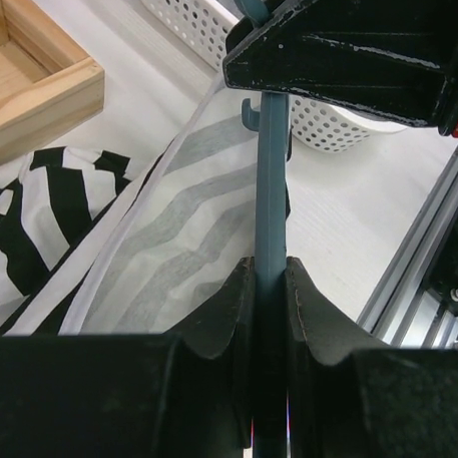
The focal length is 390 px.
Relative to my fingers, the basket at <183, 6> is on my left.
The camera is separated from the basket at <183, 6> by 366 millimetres.
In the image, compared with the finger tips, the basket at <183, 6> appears higher.
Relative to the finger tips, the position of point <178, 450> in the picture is lower.
